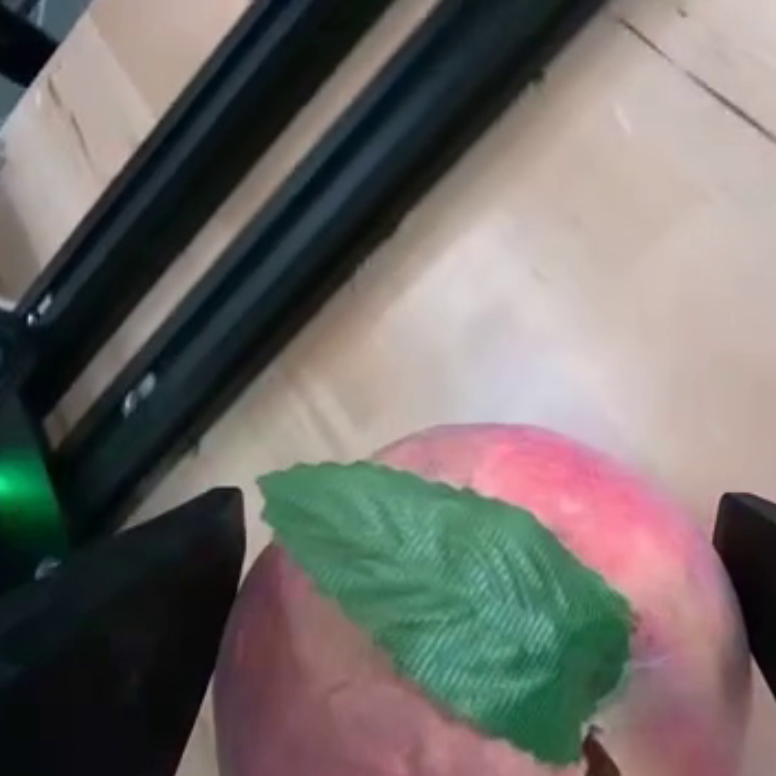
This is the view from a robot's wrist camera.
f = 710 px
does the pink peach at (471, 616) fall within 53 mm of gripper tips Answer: Yep
